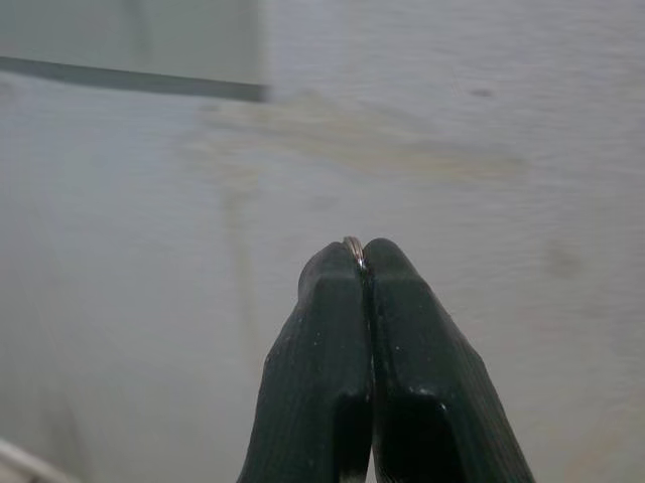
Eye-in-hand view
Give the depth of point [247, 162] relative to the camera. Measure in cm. 24.9
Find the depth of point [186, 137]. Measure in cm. 25.6
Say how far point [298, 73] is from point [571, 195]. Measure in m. 0.143
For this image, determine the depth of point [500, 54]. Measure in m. 0.168
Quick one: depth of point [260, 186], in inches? 10.0
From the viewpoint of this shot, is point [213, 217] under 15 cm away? Nope.
